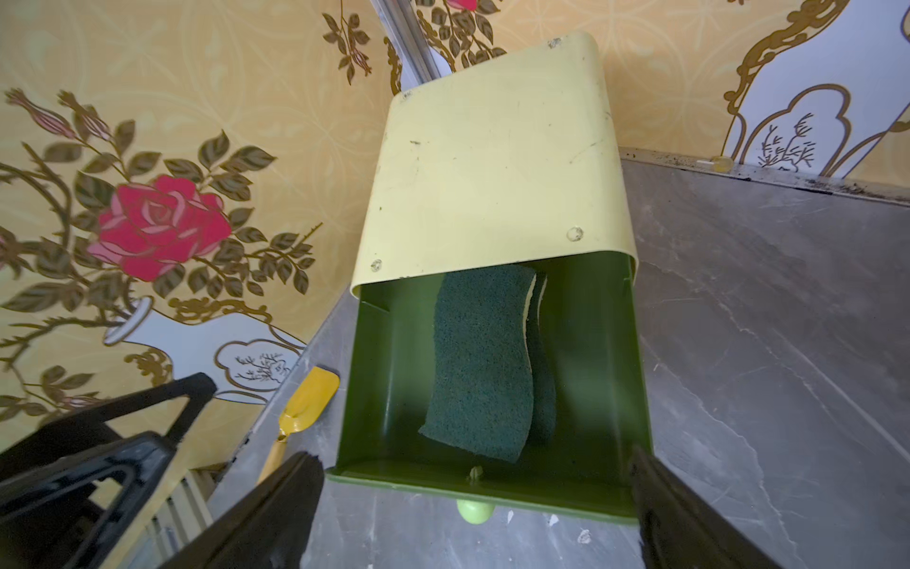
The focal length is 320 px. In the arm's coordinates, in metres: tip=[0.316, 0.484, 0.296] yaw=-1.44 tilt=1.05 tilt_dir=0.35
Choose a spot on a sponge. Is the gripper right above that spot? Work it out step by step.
Sponge: pixel (481, 401)
Going straight down, the gripper lands at: (567, 487)
Offset right in the image ≈ -0.026 m
Offset up in the image ≈ 0.041 m
Image right, in the arm's axes = (cos(yaw), sin(yaw)) = (cos(-1.44), sin(-1.44)) = (0.130, -0.991)
Image up, in the arm's axes = (-sin(yaw), cos(yaw)) = (0.991, 0.130)
Move = offset right × image right + offset up × image up = -0.026 × (0.130, -0.991) + 0.041 × (0.991, 0.130) = (0.037, 0.031) m
Goal = tip + move = (0.316, 0.484) + (0.037, 0.031) = (0.353, 0.515) m
Distance to move = √(0.037² + 0.031²) = 0.048 m
Lined up (within 0.02 m)? 0.048 ≥ 0.02, so no
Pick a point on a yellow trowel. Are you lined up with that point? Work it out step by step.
Yellow trowel: pixel (311, 398)
Going straight down, the gripper lands at: (567, 487)
Offset right in the image ≈ -0.340 m
Offset up in the image ≈ 0.102 m
Image right, in the arm's axes = (cos(yaw), sin(yaw)) = (cos(-1.44), sin(-1.44)) = (0.130, -0.991)
Image up, in the arm's axes = (-sin(yaw), cos(yaw)) = (0.991, 0.130)
Move = offset right × image right + offset up × image up = -0.340 × (0.130, -0.991) + 0.102 × (0.991, 0.130) = (0.057, 0.350) m
Goal = tip + move = (0.316, 0.484) + (0.057, 0.350) = (0.373, 0.834) m
Distance to move = √(0.057² + 0.350²) = 0.355 m
Lined up (within 0.02 m)? 0.355 ≥ 0.02, so no
